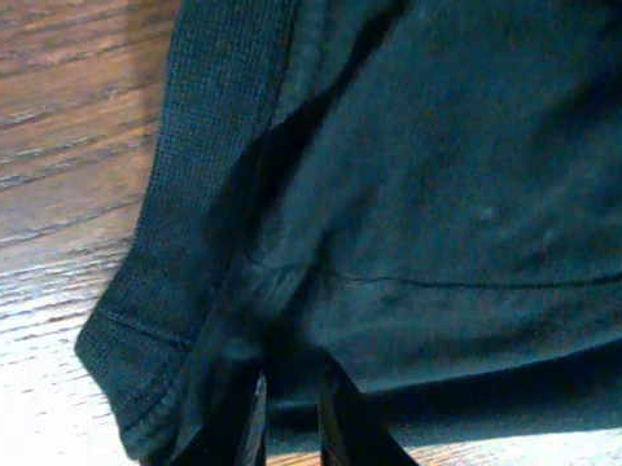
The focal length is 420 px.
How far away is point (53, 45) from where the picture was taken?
68 mm

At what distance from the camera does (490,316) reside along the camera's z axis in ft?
0.345

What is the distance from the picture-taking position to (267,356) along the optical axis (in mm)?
95

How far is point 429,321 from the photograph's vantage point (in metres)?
0.102

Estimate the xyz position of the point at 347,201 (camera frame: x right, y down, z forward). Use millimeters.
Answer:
(7, -7, 87)

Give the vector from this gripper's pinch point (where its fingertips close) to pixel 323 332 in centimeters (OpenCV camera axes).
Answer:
(0.7, -1.1, 0.1)

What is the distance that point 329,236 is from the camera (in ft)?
0.291

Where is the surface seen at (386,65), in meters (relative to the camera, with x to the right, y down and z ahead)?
(0.014, -0.032, 0.080)

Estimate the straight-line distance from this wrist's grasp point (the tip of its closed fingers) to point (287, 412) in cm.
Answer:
1.2

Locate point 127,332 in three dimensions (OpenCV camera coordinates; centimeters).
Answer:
(-3.8, 2.0, 8.5)

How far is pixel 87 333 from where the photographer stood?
0.085 metres

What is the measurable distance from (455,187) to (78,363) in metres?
0.089

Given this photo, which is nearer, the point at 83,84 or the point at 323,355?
the point at 83,84

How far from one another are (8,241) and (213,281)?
1.55 inches

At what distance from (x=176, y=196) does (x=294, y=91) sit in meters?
0.030

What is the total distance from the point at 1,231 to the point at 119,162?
26 mm

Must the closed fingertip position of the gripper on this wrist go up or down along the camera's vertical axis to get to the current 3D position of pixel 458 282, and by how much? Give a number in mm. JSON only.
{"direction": "up", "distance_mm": 22}

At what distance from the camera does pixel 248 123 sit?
0.078m

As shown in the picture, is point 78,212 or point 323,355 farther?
point 323,355

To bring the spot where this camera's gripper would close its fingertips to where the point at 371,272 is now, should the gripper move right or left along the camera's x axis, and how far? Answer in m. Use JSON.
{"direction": "right", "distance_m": 0.018}

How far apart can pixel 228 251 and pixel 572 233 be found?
8.0cm

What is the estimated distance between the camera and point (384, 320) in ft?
0.324

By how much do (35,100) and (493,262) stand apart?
0.099 metres

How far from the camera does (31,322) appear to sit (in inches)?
3.29
